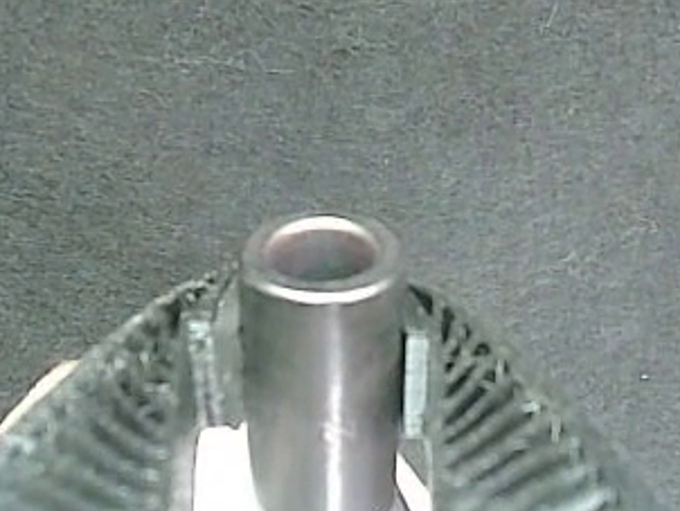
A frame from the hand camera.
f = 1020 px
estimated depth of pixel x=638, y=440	26.0 centimetres.
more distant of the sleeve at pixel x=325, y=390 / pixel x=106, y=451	The sleeve at pixel x=325, y=390.
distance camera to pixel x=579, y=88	22.2 centimetres.
